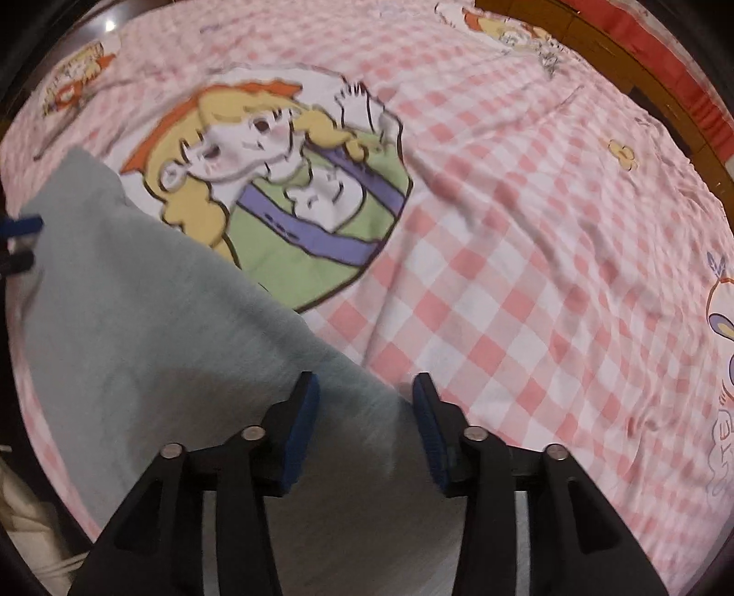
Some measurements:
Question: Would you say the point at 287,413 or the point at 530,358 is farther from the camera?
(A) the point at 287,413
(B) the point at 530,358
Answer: B

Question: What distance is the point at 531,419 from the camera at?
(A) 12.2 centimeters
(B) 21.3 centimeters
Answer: A

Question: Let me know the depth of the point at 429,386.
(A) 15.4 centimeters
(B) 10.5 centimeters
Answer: B

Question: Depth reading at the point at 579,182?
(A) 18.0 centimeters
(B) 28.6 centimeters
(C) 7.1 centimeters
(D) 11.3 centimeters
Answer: A

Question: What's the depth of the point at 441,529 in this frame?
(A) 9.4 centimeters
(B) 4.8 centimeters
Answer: A

